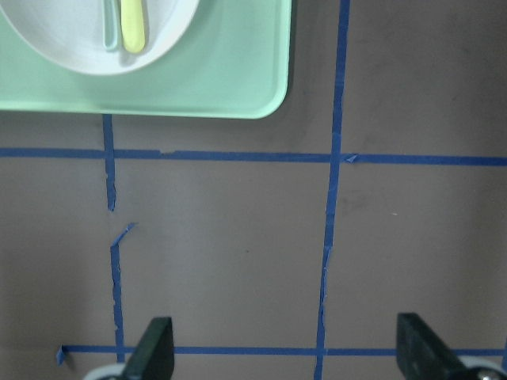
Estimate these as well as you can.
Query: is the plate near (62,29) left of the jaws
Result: Yep.
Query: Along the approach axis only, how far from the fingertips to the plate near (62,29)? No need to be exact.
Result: Something like 22 cm.
